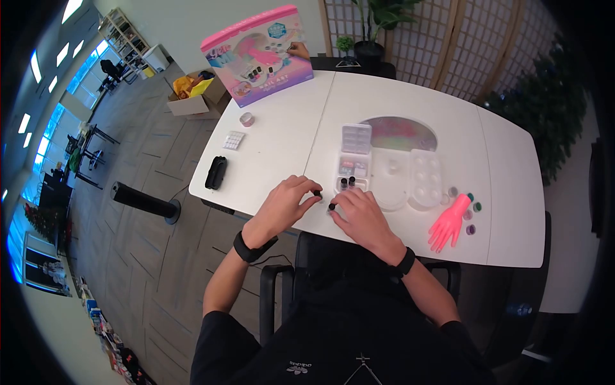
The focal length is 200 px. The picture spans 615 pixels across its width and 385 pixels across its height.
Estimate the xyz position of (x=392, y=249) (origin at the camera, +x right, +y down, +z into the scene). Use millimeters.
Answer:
(167, 117, 333)

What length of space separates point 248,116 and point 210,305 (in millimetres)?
591

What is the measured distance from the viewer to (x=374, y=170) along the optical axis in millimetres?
482

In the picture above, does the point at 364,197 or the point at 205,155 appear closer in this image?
the point at 364,197

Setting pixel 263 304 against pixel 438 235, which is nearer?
pixel 438 235

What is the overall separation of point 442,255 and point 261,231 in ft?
1.468

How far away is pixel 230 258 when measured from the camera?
34.8 centimetres

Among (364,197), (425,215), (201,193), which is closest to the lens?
(364,197)

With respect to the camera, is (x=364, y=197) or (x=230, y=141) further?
(x=230, y=141)

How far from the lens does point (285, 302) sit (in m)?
0.649

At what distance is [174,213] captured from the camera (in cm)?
154.1

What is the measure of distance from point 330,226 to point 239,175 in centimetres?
32.7

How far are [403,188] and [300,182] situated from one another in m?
0.270

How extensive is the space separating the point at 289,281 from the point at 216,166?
492mm

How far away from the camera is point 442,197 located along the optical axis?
0.442m

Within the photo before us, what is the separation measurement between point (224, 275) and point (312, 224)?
0.863 feet

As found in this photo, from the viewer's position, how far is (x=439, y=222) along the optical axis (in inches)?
16.68

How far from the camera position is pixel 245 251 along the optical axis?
343 mm

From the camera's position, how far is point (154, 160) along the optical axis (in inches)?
75.43

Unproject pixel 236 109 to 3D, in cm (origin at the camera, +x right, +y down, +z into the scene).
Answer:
(-26.9, -30.8, 69.9)

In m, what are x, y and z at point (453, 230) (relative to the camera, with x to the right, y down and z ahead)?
(0.398, 0.115, 0.407)

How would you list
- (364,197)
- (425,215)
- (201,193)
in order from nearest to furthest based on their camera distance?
(364,197) → (425,215) → (201,193)

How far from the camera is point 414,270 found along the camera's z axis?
33.4cm
